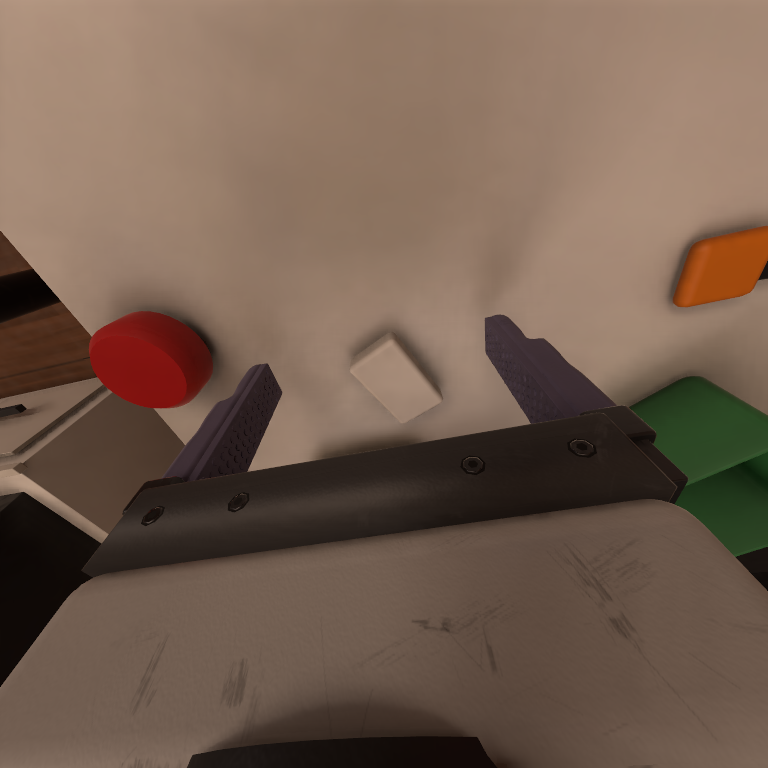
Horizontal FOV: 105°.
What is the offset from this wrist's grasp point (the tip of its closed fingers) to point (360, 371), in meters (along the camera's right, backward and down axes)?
(-0.009, -0.016, 0.006)

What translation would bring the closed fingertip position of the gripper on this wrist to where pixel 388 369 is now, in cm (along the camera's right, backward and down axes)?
(0.7, -1.6, 0.5)

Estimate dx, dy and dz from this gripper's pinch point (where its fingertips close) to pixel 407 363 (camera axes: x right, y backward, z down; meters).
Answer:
(0.017, -0.014, 0.002)

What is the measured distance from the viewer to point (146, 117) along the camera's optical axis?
0.380ft

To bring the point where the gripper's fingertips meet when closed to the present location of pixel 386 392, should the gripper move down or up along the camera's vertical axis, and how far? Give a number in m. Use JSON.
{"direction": "down", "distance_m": 0.019}

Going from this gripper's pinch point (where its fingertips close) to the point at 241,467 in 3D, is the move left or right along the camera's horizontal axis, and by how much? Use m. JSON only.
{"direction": "left", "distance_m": 0.051}

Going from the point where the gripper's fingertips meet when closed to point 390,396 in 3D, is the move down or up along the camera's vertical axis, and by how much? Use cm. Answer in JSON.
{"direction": "down", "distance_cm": 2.1}

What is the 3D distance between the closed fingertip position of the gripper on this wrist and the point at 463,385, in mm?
70

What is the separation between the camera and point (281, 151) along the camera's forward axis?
123 millimetres

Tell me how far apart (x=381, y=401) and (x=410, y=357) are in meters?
0.034

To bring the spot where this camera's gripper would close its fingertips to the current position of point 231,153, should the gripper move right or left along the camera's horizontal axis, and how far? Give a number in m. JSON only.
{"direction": "left", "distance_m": 0.060}

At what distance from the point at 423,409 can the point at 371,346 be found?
5.2 centimetres

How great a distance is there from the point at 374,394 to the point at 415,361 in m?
0.032

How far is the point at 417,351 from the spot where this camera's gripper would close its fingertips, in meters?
0.036

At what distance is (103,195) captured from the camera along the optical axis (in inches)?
5.12

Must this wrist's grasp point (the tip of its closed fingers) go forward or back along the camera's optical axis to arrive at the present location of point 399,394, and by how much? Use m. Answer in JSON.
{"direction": "forward", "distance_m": 0.026}

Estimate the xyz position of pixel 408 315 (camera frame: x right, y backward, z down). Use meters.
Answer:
(0.014, -0.164, -0.038)

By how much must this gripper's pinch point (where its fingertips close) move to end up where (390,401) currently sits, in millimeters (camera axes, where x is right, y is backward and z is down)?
(8, -29, 24)

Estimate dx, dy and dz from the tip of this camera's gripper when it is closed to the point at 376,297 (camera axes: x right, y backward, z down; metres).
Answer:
(0.000, -0.006, -0.033)

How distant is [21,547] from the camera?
0.686m
